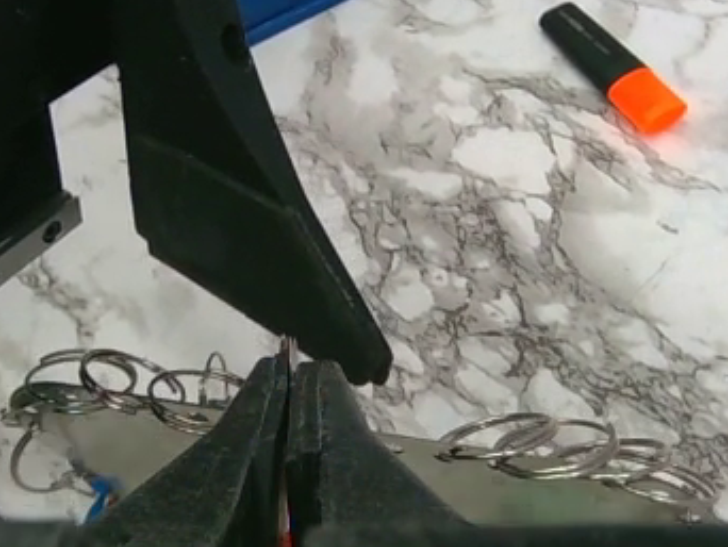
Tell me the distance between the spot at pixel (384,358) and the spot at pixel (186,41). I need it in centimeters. 8.0cm
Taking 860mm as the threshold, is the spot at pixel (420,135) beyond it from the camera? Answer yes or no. no
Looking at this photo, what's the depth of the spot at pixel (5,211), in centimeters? 19.0cm
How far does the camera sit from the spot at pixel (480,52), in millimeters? 496mm
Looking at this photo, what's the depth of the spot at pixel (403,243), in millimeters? 435mm
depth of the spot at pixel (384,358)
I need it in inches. 7.4in
